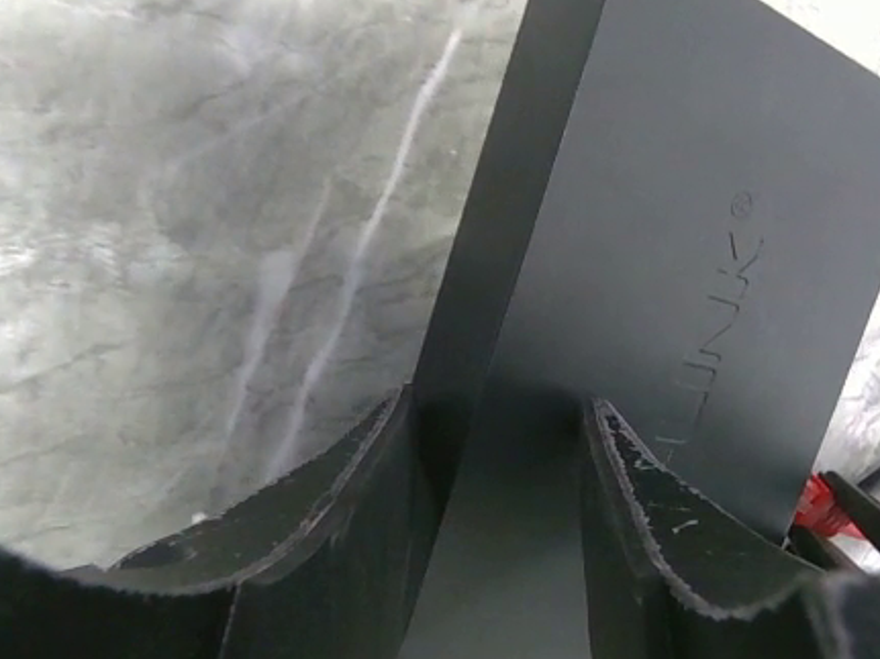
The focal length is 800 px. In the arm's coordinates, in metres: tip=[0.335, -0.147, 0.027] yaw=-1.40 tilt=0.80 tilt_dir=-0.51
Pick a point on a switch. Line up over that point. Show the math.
Switch: at (699, 235)
Where the gripper would land: (500, 416)
Error right in the image ≈ 0.037 m
Error up in the image ≈ 0.033 m
Image right, in the arm's axes = (cos(yaw), sin(yaw)) = (cos(-1.40), sin(-1.40)) = (0.170, -0.985)
Image up, in the arm's axes = (-sin(yaw), cos(yaw)) = (0.985, 0.170)
Move = error right × image right + error up × image up = 0.037 × (0.170, -0.985) + 0.033 × (0.985, 0.170) = (0.039, -0.031) m
Target = tip + move = (0.335, -0.147) + (0.039, -0.031) = (0.374, -0.178) m
Length of the move = √(0.039² + (-0.031)²) = 0.050 m
Lined up before moving (within 0.02 m)? 0.050 ≥ 0.02, so no
